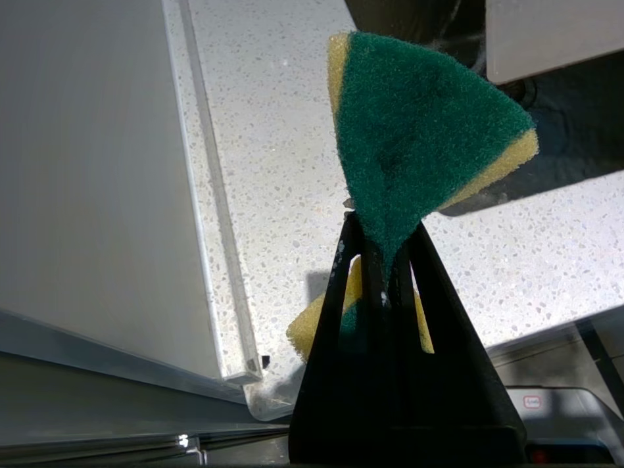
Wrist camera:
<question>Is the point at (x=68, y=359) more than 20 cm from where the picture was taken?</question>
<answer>No.</answer>
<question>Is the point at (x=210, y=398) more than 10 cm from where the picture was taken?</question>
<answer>Yes.</answer>
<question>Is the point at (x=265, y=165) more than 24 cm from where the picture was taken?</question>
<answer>Yes.</answer>
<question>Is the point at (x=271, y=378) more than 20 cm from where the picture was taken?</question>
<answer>Yes.</answer>
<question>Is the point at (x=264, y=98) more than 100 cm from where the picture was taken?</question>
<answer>No.</answer>
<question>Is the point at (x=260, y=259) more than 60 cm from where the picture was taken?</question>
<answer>No.</answer>
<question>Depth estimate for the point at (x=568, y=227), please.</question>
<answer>Roughly 31.0 cm.</answer>
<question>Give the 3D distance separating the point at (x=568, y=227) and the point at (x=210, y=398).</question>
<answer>Roughly 28.7 cm.</answer>
